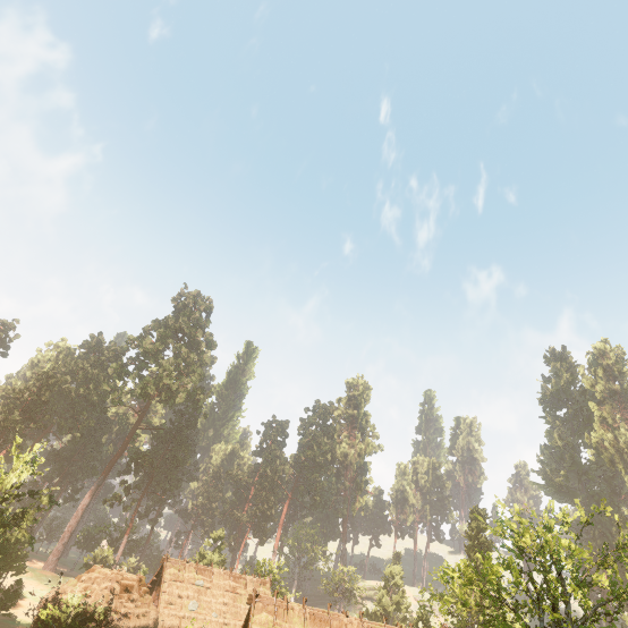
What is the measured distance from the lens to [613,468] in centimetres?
6363

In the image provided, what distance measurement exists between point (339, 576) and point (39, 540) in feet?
179

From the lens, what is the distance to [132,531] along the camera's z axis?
211ft

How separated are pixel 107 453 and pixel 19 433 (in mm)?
24597

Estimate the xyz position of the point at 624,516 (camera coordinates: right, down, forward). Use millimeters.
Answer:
(56018, 36820, 61366)

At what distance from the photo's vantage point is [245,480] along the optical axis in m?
78.4

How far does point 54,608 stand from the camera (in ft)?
90.6

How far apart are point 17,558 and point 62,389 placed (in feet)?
100

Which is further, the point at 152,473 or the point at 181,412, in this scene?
the point at 181,412

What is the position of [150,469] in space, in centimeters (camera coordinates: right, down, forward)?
(-2891, 2794, 6477)

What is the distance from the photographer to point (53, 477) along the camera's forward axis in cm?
6470

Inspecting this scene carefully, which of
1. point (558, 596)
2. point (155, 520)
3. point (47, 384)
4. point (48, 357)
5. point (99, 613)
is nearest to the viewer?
point (558, 596)

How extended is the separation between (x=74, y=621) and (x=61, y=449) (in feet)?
175

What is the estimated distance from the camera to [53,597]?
90.5ft

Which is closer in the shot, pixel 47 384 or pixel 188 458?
pixel 47 384

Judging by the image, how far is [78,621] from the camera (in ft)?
87.1

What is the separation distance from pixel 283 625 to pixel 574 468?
7869 centimetres

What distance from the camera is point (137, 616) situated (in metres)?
29.5

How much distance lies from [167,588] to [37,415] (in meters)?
46.4

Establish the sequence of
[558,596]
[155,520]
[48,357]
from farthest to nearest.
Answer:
[48,357] → [155,520] → [558,596]

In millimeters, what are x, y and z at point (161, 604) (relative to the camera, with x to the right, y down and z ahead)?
(-13832, 26613, 32730)

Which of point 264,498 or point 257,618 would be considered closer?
point 257,618

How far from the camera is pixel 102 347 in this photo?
247 feet
